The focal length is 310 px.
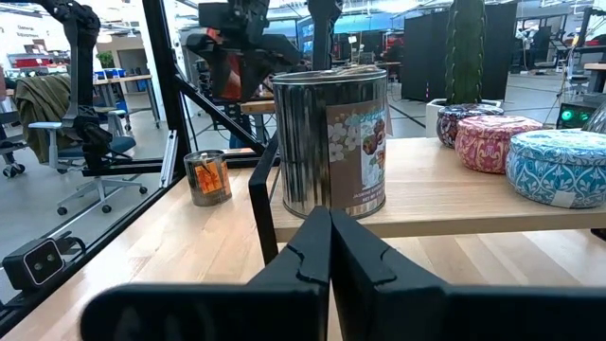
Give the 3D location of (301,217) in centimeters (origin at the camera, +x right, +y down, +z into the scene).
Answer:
(-0.1, 3.0, 20.4)

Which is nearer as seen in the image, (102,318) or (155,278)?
(102,318)

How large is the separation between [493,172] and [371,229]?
133 millimetres

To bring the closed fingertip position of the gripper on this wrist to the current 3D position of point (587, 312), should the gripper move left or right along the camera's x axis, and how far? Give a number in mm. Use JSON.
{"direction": "right", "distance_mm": 22}

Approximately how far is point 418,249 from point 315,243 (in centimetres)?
37.2

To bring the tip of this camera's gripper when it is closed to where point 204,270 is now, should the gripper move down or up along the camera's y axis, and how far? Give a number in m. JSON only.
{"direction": "down", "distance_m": 0.108}

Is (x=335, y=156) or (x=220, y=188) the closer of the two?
(x=335, y=156)

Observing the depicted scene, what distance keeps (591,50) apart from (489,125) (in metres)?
4.54

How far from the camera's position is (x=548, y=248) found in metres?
0.39

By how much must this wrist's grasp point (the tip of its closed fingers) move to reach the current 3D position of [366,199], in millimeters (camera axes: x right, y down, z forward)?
(30, -1, 86)

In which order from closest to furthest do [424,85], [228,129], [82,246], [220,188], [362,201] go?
[362,201] < [82,246] < [220,188] < [228,129] < [424,85]

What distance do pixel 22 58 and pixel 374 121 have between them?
14.131 feet

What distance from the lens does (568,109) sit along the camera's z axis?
3.11m

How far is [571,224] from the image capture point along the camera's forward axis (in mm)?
186

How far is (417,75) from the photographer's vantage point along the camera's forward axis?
4599 mm

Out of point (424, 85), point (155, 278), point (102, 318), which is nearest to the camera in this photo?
point (102, 318)

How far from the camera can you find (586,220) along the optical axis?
7.31 inches

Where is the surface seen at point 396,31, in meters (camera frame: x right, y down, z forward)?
(1.337, -2.002, 4.375)

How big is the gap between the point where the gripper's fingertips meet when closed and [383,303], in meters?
0.05

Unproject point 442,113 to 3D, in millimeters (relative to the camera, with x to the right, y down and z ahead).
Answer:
(157, -66, 344)

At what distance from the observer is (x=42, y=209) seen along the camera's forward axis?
2.55 metres

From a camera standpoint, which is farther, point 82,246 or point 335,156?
point 82,246

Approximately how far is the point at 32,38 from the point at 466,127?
173.23 inches

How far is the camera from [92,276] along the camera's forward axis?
39.7 cm

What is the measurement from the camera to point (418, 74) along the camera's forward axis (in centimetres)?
457.6

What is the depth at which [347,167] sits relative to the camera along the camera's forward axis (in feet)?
0.60

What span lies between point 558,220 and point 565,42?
5876mm
